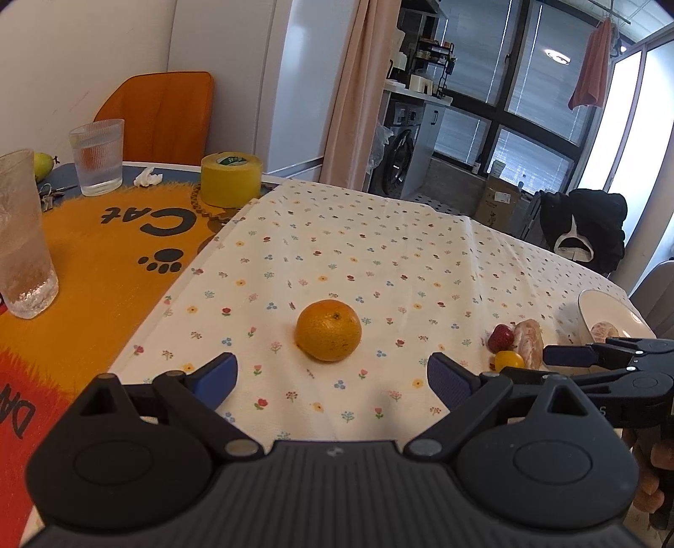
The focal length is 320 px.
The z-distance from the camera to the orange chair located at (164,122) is 761 millimeters.
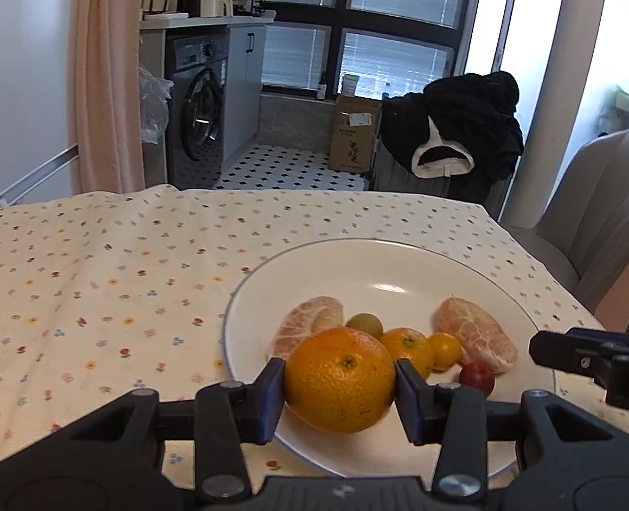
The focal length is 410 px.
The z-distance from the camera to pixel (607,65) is 887 millimeters.
